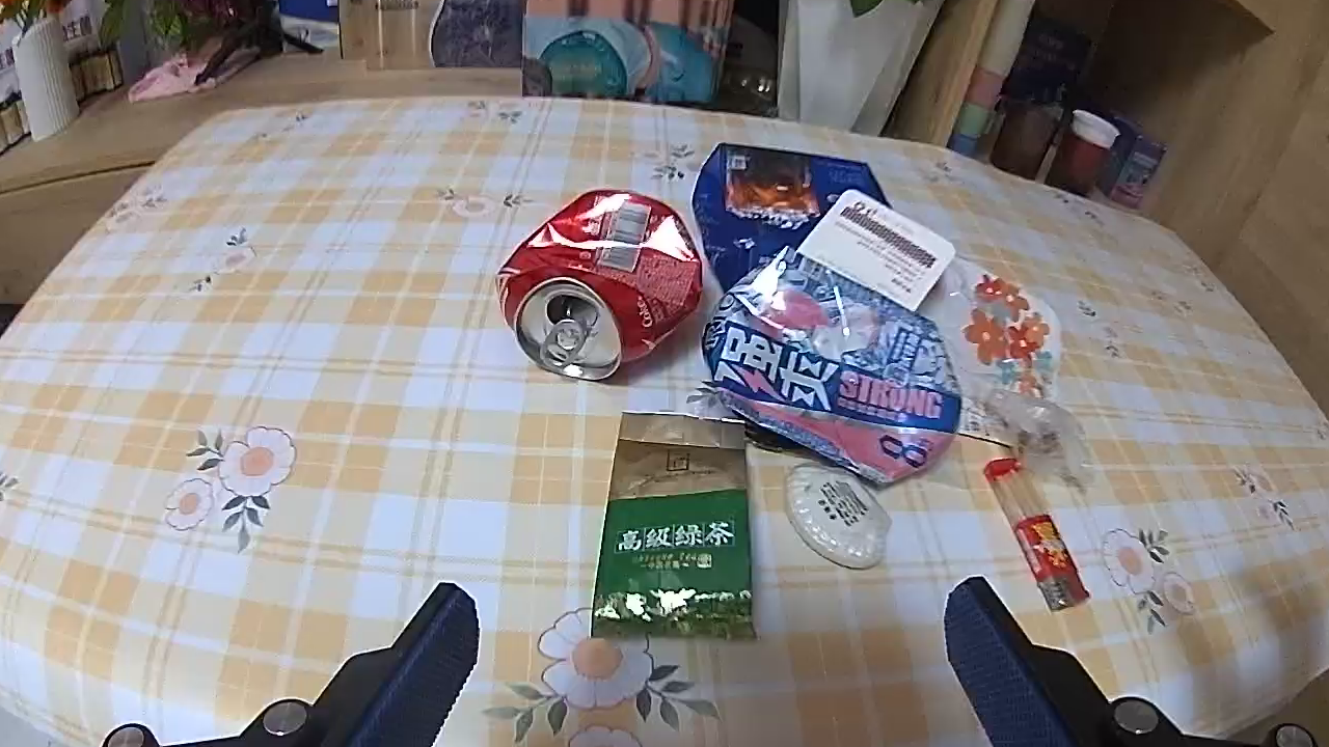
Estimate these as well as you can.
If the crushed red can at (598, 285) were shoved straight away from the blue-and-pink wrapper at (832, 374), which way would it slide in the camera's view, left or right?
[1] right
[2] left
2
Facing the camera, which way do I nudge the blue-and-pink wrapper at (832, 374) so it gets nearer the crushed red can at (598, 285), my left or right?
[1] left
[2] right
2
